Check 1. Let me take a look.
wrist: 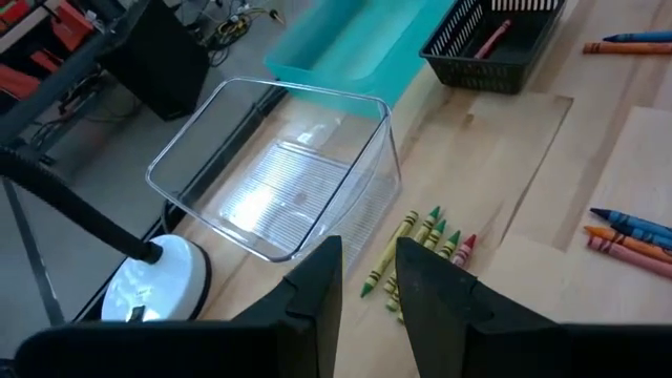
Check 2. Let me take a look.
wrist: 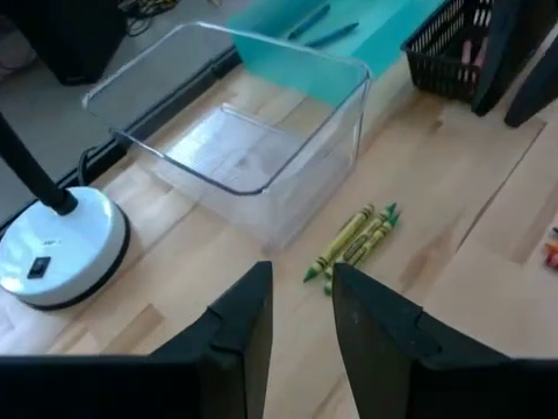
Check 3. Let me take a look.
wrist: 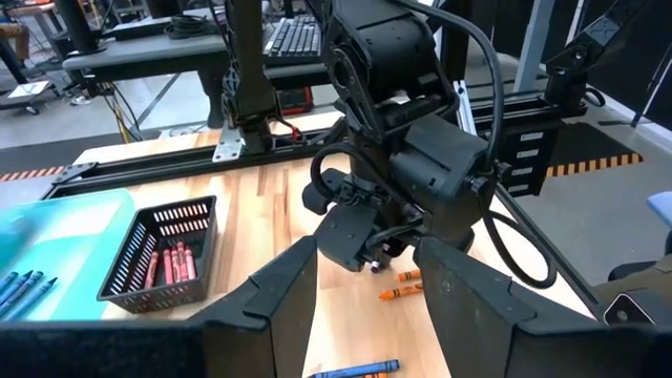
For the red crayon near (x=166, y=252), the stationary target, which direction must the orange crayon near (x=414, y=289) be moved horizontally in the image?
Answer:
left
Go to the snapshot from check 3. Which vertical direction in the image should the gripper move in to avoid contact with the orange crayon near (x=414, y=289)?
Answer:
up
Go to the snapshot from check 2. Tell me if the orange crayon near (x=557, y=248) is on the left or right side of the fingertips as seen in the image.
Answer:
right
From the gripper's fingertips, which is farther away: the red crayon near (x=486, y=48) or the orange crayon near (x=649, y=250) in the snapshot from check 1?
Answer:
the red crayon
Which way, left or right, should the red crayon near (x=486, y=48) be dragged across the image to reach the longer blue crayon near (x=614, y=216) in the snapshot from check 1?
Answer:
right
